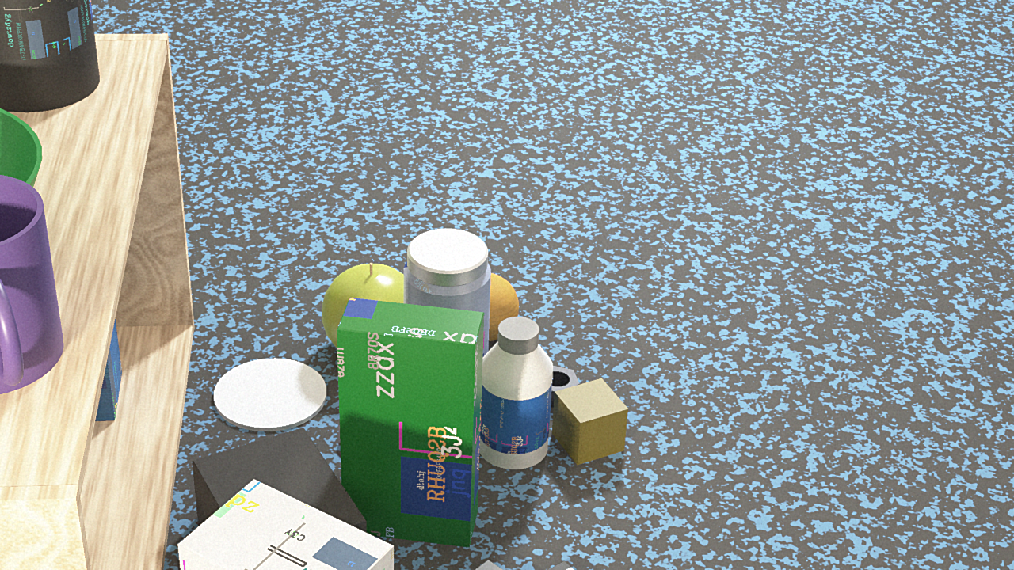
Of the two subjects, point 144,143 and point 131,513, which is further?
point 131,513

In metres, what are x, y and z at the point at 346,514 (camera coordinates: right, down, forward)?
(-0.109, 0.157, 1.107)

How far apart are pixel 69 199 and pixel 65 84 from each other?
0.127 metres

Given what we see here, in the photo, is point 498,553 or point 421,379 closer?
point 421,379

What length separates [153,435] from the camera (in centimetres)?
123.7

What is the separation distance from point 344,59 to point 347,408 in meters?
0.767

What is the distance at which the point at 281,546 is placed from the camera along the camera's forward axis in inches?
35.48

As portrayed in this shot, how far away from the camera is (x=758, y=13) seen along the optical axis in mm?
1931

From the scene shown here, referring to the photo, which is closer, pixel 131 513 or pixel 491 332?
pixel 131 513

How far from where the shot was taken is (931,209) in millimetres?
1571

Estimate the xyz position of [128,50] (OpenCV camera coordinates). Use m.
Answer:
(-0.278, -0.173, 1.192)

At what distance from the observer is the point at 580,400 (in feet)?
4.064

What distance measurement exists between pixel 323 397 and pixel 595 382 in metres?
0.217

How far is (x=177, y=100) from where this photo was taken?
66.94 inches

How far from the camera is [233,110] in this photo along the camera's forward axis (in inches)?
66.38

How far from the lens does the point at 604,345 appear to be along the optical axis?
136.9 cm

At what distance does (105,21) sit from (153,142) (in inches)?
25.56
